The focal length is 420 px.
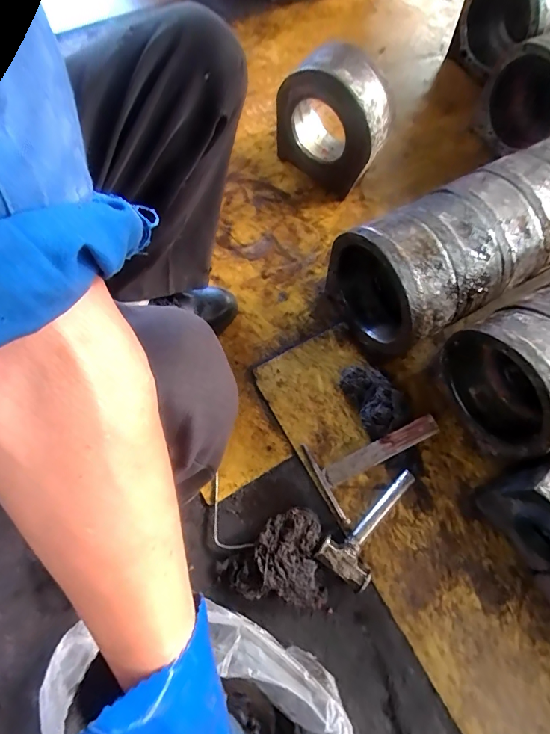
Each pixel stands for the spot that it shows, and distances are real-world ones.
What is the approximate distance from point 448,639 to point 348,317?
557mm

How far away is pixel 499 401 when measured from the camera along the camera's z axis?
0.763 meters

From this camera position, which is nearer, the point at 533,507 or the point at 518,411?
the point at 533,507

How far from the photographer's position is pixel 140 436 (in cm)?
21.6

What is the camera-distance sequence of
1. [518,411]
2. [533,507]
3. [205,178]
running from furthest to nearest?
[518,411] → [533,507] → [205,178]

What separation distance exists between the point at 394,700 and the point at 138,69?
885mm

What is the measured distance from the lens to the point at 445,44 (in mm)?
762

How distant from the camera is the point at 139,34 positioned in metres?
0.406

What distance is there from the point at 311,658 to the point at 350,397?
1.327 feet

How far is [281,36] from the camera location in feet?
2.915

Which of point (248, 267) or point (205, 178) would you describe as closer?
point (205, 178)

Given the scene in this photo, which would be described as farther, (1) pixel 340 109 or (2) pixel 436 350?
(2) pixel 436 350

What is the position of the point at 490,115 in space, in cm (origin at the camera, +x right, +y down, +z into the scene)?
(42.0, -49.0, 81.3)

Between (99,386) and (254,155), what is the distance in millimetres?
784

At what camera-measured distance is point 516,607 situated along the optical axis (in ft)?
2.256

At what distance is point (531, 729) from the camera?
627mm

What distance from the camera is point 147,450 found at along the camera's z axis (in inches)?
8.74

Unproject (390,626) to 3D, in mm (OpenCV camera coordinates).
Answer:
(185, 415, 667)

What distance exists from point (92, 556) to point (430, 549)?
64.1cm

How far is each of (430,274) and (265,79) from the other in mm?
588

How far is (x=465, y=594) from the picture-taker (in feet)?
2.255

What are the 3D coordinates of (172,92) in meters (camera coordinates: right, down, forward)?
(-0.103, -0.277, 0.420)

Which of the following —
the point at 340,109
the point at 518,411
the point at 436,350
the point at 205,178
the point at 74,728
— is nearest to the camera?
the point at 74,728
